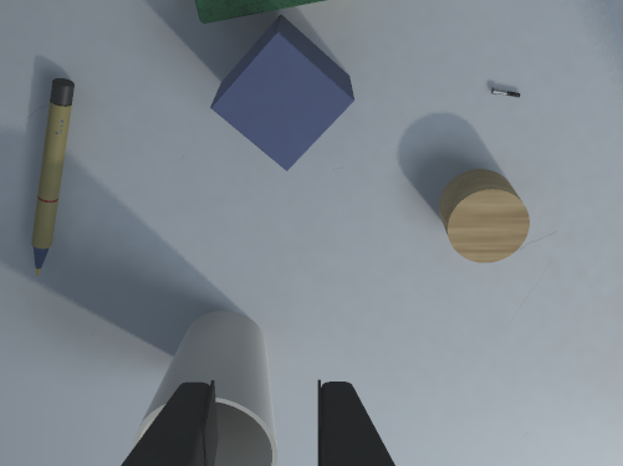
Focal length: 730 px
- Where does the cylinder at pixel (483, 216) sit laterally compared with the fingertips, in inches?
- 4.6 inches right.
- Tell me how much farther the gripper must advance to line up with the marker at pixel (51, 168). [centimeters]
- 30.2 centimeters.
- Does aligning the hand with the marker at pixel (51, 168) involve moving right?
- Nope.
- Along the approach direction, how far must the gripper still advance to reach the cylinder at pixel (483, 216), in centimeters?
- 28.1 centimeters.
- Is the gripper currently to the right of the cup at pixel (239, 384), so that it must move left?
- Yep.
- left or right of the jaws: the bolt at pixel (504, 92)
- Right.
